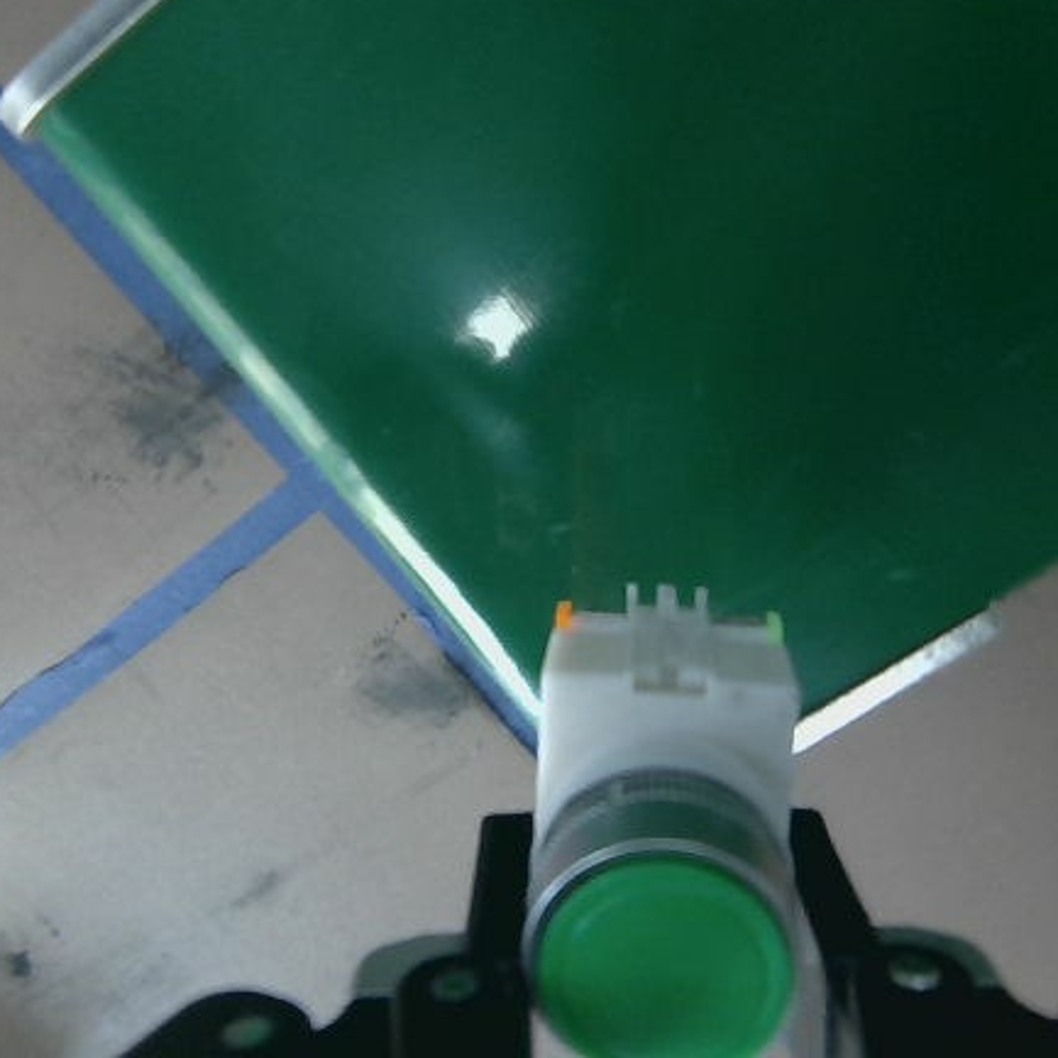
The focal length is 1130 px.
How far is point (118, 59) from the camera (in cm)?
16.4
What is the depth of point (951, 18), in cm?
15.8
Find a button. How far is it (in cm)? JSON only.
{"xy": [663, 866], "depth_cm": 10.5}
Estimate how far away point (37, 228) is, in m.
0.246
